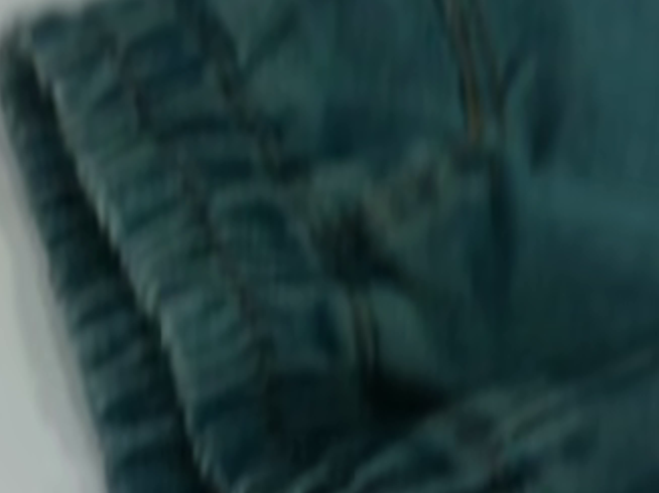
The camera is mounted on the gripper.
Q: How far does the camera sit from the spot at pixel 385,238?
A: approximately 251 mm
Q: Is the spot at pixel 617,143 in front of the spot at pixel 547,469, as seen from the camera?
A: nope
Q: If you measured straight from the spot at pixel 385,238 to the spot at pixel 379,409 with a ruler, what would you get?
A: approximately 36 mm
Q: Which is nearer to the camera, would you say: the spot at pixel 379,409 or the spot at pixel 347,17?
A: the spot at pixel 379,409
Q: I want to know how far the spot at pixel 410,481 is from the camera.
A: approximately 225 mm
